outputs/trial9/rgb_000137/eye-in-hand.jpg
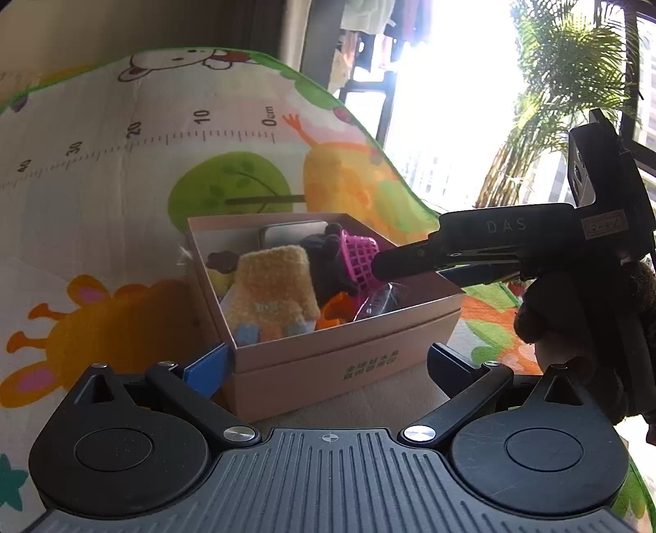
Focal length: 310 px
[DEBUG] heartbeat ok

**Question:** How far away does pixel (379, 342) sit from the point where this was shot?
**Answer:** around 7.6 inches

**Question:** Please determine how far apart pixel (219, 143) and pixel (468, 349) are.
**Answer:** around 14.9 inches

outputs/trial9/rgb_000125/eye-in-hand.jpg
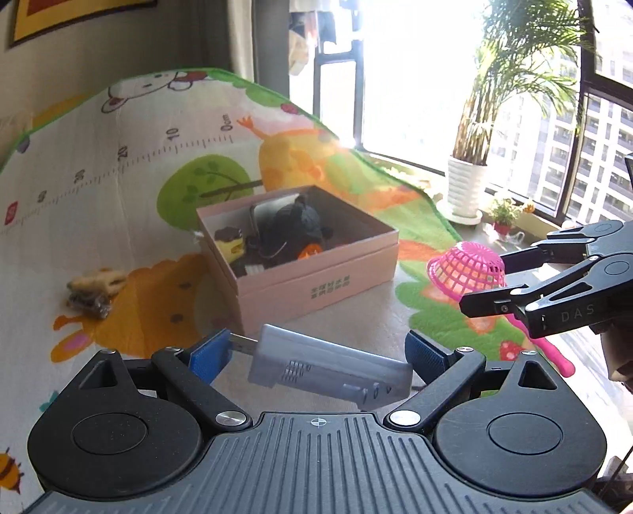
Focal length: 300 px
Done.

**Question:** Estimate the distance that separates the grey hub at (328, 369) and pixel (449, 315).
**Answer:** around 9.5 inches

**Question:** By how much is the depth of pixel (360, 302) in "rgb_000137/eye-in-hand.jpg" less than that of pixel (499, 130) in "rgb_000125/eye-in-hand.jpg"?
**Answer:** 51.5 inches

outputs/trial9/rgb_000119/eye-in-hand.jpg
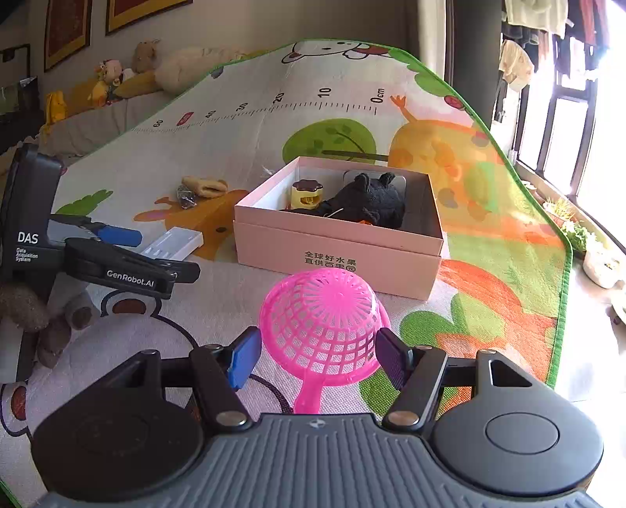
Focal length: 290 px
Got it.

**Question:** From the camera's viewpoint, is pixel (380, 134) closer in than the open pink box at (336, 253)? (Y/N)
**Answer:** N

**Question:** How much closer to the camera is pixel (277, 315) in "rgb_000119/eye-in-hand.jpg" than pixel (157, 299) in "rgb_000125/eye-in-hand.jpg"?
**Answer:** 7.4 inches

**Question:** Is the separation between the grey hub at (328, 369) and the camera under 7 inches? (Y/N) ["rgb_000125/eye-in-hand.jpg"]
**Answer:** Y

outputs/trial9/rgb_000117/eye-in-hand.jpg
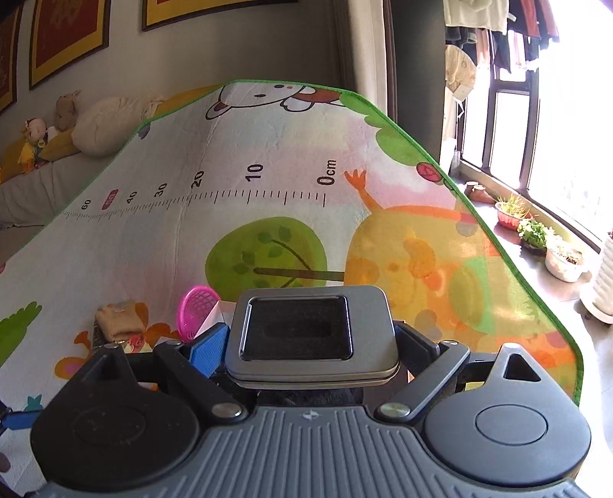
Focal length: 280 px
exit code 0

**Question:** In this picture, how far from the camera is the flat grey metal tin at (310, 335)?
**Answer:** around 4.7 inches

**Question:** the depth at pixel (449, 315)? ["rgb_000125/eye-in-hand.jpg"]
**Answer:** around 12.1 inches

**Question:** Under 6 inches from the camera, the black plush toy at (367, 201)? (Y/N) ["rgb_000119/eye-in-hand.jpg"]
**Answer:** N

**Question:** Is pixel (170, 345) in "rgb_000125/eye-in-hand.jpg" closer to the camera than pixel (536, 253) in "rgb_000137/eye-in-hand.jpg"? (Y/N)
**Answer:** N

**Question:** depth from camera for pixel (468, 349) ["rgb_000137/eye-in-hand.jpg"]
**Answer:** around 10.9 inches

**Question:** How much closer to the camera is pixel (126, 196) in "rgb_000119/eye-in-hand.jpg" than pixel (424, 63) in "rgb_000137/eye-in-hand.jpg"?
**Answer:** 56.9 inches

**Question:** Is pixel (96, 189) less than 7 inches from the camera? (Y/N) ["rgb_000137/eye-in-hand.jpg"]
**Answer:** N

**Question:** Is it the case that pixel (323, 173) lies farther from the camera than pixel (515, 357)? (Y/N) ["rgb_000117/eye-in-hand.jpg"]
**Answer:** Y

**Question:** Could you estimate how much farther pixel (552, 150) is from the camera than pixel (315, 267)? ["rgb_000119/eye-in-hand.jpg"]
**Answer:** around 60.4 inches

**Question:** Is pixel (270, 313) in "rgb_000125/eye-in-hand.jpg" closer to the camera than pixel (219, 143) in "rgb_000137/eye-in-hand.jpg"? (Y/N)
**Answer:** Y

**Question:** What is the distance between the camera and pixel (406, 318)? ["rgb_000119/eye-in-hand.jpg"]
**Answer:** around 9.8 inches

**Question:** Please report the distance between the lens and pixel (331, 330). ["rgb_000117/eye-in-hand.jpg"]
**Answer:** around 4.8 inches

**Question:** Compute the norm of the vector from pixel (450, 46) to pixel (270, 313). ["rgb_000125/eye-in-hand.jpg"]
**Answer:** around 90.8 inches

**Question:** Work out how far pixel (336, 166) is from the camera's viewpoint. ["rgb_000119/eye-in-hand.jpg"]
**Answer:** around 16.1 inches

